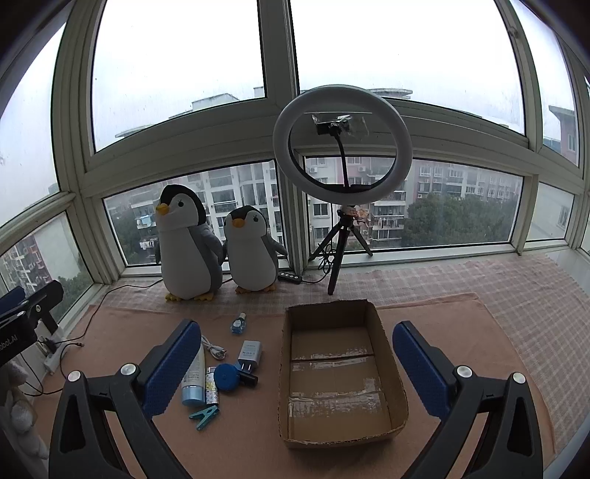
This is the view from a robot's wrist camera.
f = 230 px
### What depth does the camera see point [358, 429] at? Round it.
24 centimetres.

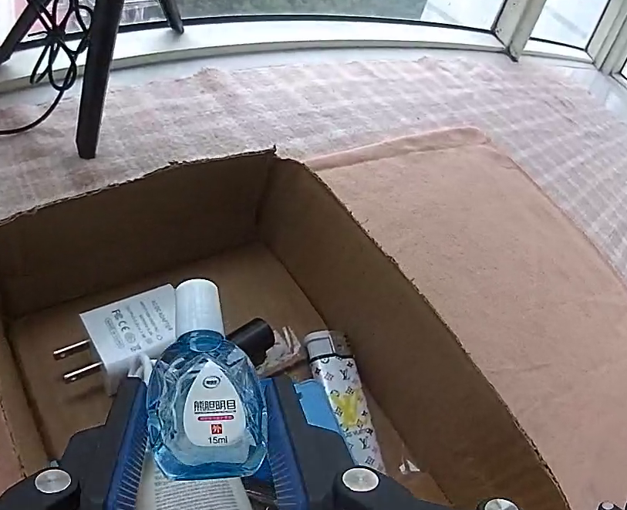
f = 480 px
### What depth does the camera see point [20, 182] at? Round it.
25 centimetres.

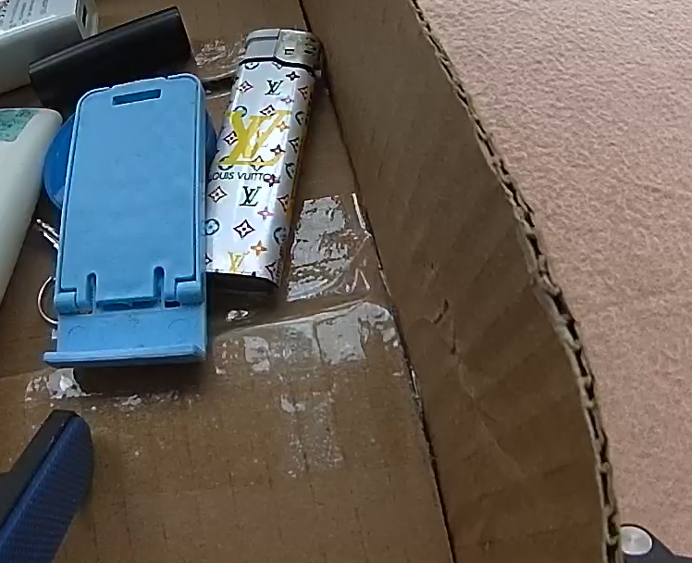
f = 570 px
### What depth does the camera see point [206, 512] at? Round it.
12 centimetres.

